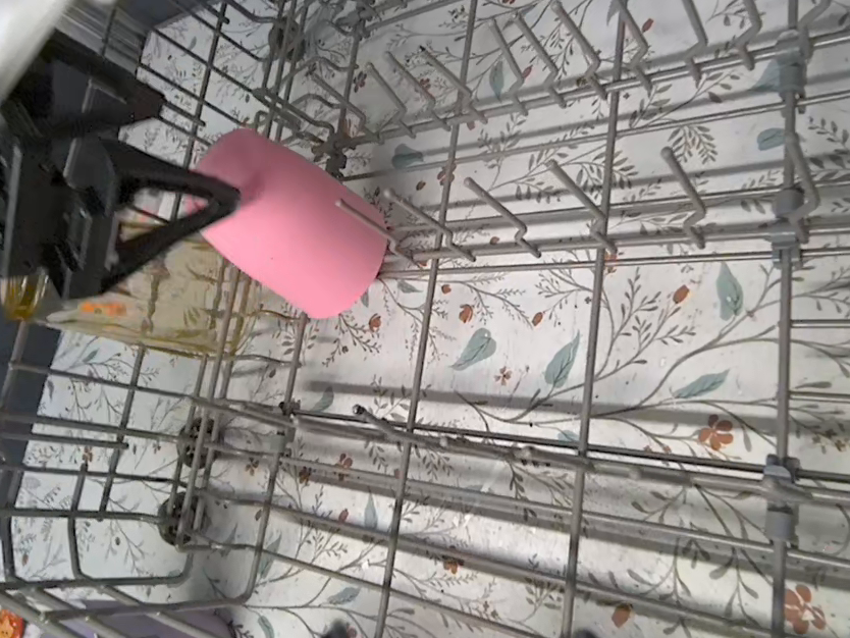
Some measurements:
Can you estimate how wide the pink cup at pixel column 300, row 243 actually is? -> Roughly 3 inches.
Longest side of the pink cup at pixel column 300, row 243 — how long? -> That's around 5 inches.
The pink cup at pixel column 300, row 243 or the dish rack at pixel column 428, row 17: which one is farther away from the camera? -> Farther: the dish rack
